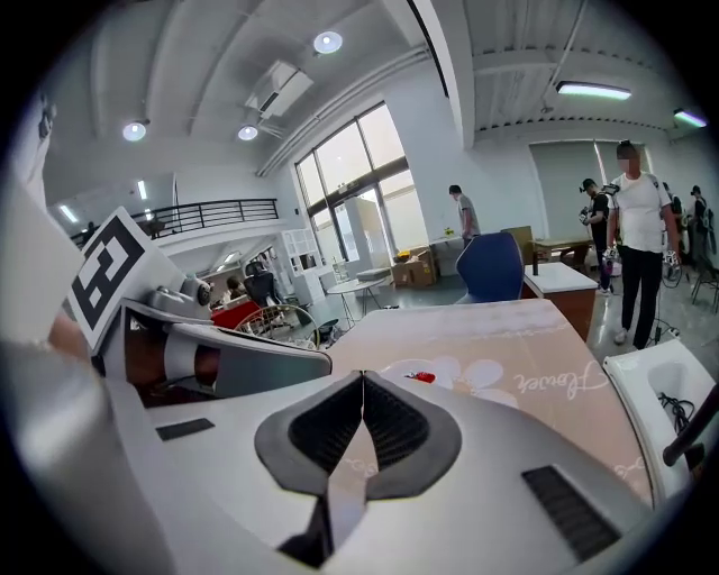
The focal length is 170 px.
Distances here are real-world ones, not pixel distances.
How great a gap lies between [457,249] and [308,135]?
5.064m

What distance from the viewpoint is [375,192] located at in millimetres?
3784

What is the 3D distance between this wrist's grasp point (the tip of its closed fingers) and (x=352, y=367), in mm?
309

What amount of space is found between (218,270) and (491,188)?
750.7 cm

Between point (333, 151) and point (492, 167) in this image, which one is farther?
point (333, 151)

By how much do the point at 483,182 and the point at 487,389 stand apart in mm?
3599

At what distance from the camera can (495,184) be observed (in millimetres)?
2273

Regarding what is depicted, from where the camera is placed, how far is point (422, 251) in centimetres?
311.5

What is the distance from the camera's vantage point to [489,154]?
2.127 meters

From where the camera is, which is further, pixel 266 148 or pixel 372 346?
pixel 266 148

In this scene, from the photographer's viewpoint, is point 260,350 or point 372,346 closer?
point 260,350

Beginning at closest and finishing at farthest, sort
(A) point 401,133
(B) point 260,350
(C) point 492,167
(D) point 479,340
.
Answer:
(B) point 260,350, (D) point 479,340, (C) point 492,167, (A) point 401,133

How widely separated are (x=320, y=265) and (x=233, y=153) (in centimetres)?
491.9

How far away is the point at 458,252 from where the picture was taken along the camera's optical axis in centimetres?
289.4

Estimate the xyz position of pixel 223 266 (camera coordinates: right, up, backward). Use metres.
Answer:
(-4.668, 0.745, -4.686)

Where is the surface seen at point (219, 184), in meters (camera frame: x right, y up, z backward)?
(-4.299, 3.135, -3.692)

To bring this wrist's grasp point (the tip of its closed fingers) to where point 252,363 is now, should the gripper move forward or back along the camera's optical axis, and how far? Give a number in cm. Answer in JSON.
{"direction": "back", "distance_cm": 2.9}

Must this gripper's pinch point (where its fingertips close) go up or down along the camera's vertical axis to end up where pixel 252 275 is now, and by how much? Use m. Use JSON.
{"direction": "up", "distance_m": 0.243}

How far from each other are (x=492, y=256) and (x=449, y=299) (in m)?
1.452

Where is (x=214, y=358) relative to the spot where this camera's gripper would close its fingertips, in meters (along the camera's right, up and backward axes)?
(-0.070, 0.017, 0.040)

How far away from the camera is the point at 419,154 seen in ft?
9.069

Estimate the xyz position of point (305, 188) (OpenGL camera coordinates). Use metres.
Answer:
(-1.856, 3.241, -4.805)

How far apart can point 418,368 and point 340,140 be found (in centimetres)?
545.3

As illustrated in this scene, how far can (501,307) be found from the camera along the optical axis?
415 millimetres

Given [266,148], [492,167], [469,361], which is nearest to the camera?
[469,361]

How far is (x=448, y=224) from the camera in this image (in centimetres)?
296.4

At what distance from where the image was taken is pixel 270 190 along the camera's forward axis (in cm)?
508.4
